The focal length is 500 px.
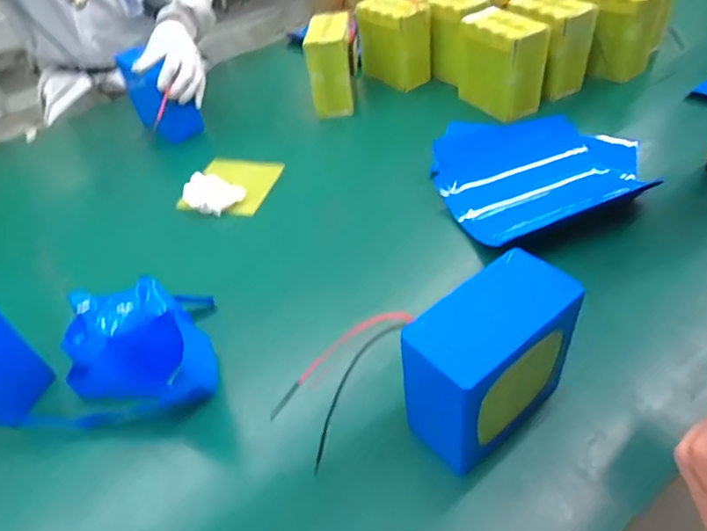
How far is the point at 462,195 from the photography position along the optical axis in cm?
69.1

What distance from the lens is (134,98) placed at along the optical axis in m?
0.983

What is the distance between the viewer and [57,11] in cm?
108.9

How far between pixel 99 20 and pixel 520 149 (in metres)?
0.975

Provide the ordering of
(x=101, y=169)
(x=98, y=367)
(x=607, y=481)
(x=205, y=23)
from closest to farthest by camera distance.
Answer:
(x=607, y=481), (x=98, y=367), (x=205, y=23), (x=101, y=169)

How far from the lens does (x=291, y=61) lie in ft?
4.036

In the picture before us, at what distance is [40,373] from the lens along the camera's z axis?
544 millimetres

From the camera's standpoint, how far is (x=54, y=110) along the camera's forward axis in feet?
3.952

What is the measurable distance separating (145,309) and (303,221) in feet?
1.168

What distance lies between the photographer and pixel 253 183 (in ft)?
2.660

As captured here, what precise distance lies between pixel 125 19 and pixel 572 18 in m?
0.939

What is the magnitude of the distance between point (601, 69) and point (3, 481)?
1075mm

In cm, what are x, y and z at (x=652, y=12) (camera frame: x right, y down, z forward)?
(49.9, -42.3, 83.8)

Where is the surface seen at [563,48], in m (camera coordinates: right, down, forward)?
(0.356, -0.368, 0.848)

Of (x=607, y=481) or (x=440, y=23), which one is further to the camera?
(x=440, y=23)

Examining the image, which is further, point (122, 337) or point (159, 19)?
point (159, 19)

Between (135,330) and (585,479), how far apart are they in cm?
42.9

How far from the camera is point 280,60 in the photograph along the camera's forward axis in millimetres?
1247

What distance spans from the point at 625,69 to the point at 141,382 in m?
1.005

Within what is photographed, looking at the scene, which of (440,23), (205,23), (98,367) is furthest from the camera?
(205,23)

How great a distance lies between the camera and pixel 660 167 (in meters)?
0.921

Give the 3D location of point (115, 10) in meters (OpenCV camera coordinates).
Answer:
(-0.530, -0.569, 1.105)
